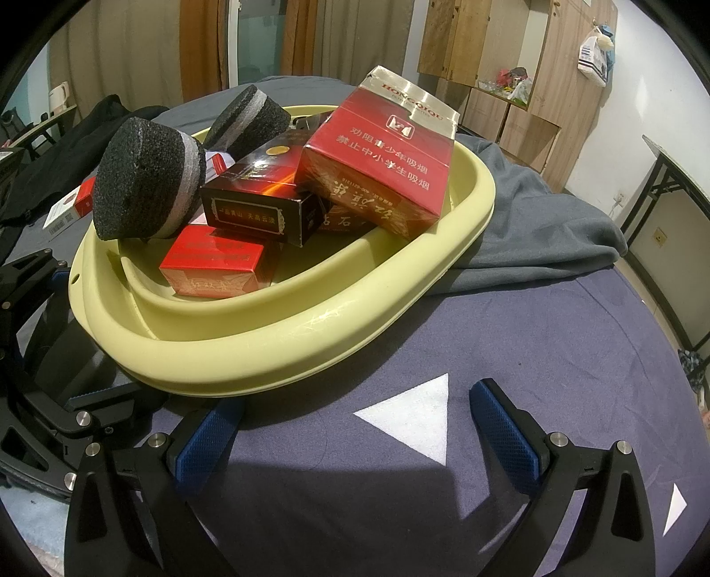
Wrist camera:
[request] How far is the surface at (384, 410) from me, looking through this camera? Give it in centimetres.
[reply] Maybe 10.0 centimetres.
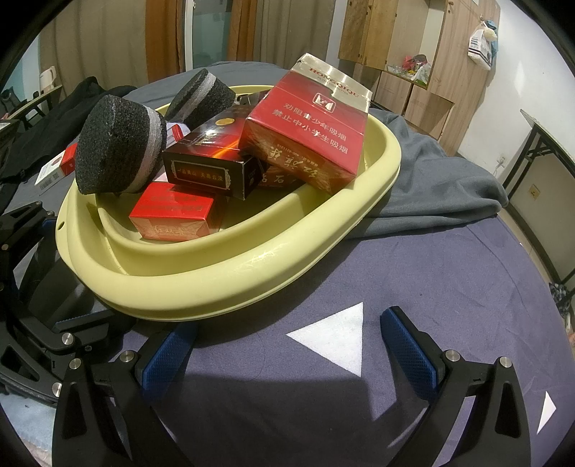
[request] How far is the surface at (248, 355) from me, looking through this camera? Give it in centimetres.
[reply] Maybe 9.3 centimetres.
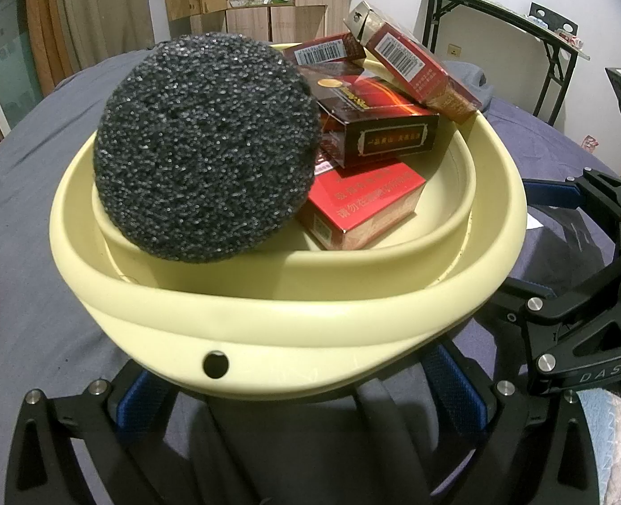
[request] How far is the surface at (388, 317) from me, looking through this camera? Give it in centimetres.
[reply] Maybe 6.1 centimetres.
